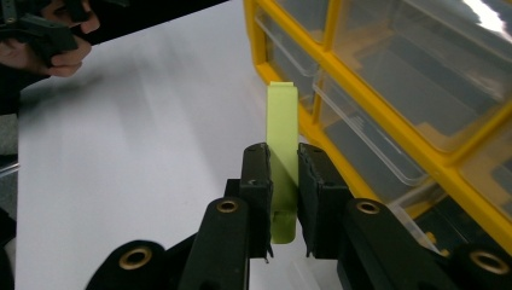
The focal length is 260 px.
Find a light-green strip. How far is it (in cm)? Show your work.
Position in the image: (281, 91)
Endpoints: (281, 82), (281, 243)
Apparent size = 243 - 82 = 161 px
Actual size ~ 5.5 cm
Distance from the camera = focal length * actual size / apparent size = 260 * 5.5 / 161 = 8.9 cm
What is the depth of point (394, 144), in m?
0.18
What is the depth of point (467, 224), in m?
0.22
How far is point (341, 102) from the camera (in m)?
0.21
